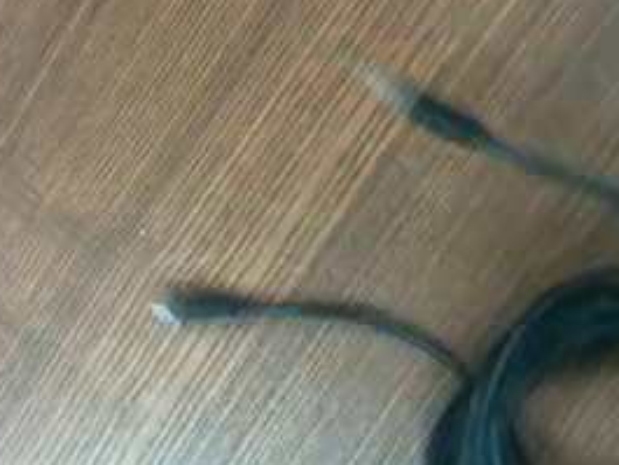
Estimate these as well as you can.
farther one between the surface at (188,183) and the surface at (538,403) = the surface at (188,183)
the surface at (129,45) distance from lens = 26.1 cm
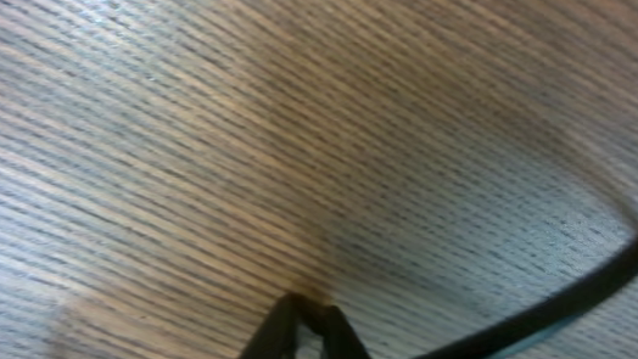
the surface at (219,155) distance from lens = 8.6 cm
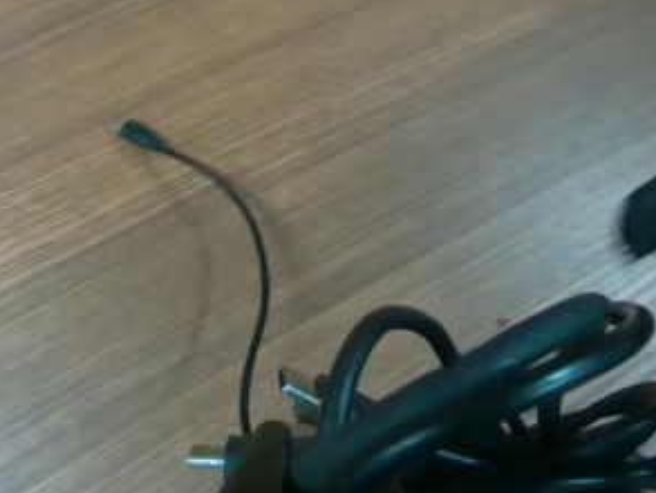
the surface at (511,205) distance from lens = 36.5 cm
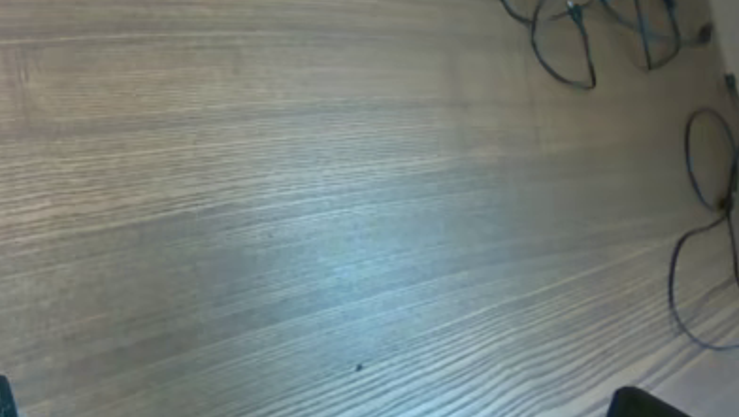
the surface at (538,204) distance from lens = 57.4 cm
